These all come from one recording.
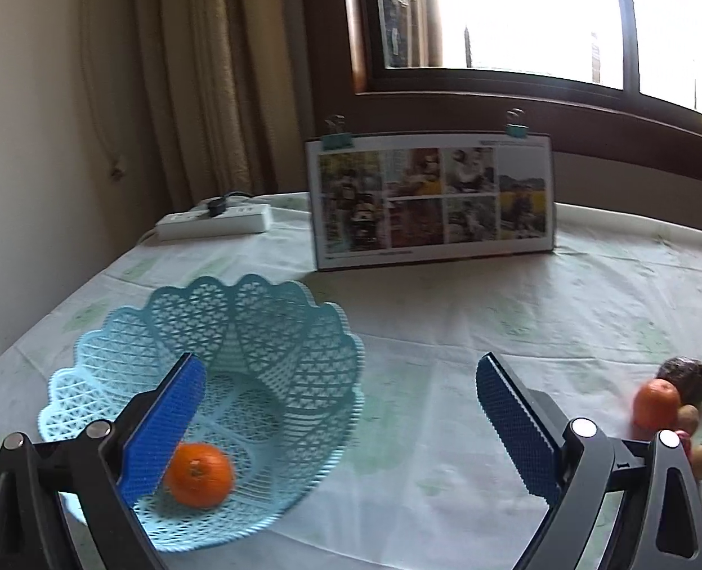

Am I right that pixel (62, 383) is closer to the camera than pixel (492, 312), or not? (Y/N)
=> Y
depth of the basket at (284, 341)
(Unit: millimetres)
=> 252
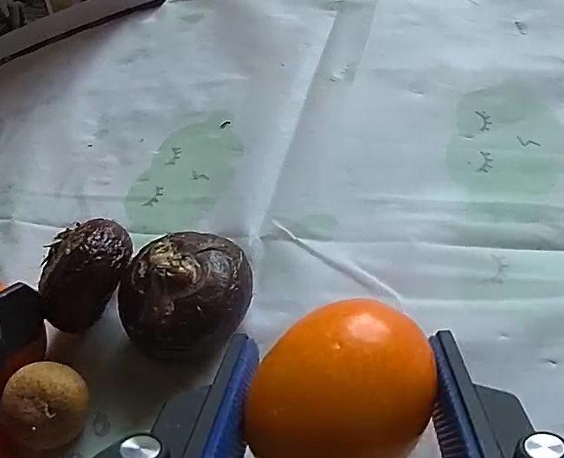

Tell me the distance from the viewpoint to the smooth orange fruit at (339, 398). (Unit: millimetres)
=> 91
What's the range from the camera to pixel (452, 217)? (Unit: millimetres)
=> 161
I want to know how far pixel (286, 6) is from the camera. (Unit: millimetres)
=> 274
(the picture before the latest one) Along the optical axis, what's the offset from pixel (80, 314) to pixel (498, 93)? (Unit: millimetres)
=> 356
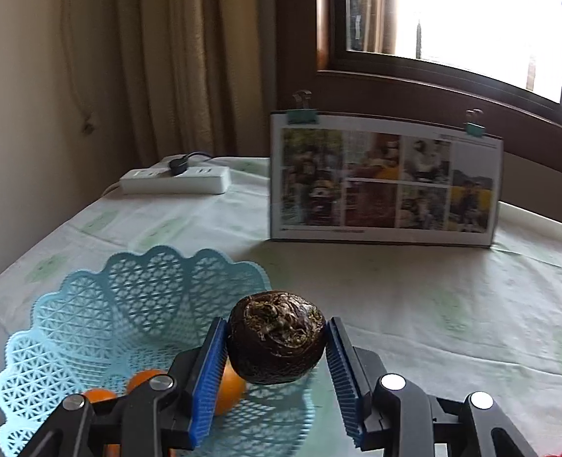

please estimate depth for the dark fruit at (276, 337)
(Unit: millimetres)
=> 101
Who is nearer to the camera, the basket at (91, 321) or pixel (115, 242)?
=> basket at (91, 321)
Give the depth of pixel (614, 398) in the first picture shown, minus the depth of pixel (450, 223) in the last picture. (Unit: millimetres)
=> -134
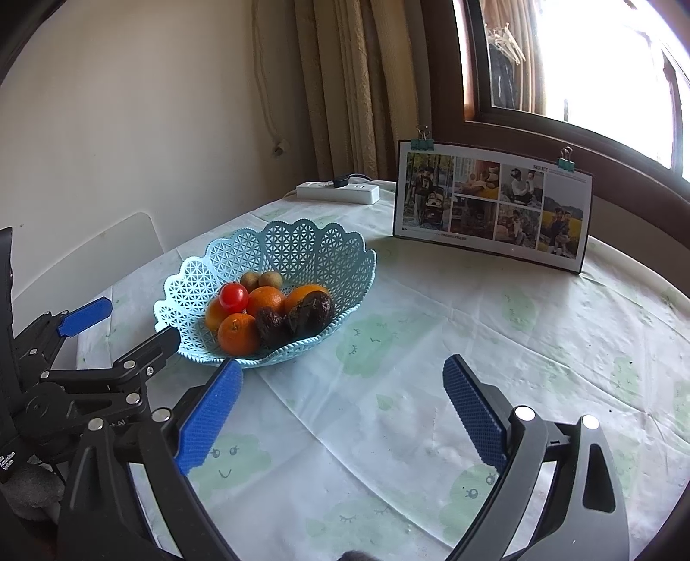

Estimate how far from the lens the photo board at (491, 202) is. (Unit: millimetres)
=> 301
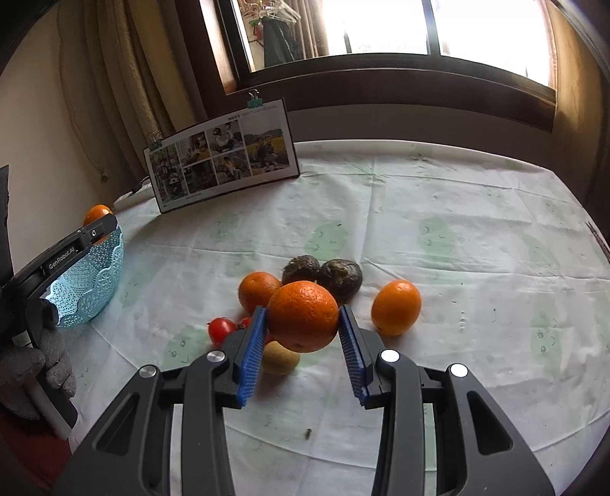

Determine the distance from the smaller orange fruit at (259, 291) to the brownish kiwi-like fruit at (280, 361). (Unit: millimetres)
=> 62
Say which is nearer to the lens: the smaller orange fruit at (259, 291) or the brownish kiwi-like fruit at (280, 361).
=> brownish kiwi-like fruit
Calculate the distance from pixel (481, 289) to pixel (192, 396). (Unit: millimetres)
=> 227
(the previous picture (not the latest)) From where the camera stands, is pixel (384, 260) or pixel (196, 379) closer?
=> pixel (196, 379)
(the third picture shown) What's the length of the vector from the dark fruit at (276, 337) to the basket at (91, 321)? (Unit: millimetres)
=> 188
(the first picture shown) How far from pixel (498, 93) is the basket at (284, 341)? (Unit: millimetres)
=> 769
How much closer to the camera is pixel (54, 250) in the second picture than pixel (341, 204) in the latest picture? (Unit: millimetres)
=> 146
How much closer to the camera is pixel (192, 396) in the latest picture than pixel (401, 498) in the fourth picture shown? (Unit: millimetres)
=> 65
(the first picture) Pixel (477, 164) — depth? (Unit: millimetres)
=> 349
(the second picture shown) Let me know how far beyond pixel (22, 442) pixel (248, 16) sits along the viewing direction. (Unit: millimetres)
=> 145
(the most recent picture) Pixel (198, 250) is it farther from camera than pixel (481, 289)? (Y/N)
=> Y
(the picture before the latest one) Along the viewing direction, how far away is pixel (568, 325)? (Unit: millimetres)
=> 200
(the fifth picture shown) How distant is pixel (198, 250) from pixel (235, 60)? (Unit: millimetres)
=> 817
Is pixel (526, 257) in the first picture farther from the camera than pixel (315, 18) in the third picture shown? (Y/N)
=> N
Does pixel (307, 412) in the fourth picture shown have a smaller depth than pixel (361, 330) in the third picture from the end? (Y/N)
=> Y
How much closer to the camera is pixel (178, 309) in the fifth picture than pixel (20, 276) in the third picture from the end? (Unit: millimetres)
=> 56
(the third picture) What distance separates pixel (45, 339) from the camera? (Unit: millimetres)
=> 167
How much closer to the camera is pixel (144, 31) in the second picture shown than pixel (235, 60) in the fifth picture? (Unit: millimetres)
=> 343
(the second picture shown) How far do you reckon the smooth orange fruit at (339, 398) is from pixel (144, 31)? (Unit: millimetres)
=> 272
